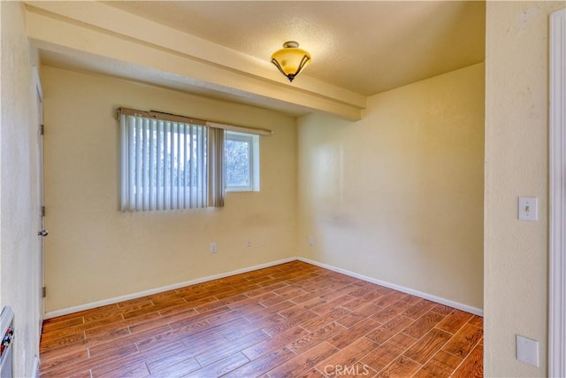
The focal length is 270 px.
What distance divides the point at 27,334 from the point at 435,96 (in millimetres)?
3813

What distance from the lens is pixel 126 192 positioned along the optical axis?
9.65ft

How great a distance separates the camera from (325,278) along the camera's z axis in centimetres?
370

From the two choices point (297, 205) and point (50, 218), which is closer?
point (50, 218)

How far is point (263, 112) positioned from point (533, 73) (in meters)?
3.24

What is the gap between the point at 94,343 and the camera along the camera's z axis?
2176mm

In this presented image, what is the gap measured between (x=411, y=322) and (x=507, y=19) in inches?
93.6

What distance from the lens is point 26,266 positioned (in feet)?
5.11

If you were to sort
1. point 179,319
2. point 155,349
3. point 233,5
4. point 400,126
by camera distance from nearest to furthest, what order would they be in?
point 233,5 < point 155,349 < point 179,319 < point 400,126

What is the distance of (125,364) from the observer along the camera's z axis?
1.93 metres

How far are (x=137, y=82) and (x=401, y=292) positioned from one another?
3850mm

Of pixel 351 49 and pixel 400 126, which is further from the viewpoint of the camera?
pixel 400 126

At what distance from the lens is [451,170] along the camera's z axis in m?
2.80

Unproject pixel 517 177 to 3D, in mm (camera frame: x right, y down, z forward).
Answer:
(1235, -60, 1424)

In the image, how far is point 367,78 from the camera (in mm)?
2930

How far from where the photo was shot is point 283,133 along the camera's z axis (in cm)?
443

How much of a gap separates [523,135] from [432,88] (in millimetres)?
1759

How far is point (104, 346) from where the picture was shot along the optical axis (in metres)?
2.13

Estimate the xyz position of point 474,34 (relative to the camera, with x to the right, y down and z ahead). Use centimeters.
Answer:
(147, -118, 208)

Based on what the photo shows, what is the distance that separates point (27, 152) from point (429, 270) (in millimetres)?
3608

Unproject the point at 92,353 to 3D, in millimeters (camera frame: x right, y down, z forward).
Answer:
(-1439, 1242, 2043)

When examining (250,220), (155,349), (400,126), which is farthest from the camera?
(250,220)

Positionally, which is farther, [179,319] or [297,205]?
[297,205]
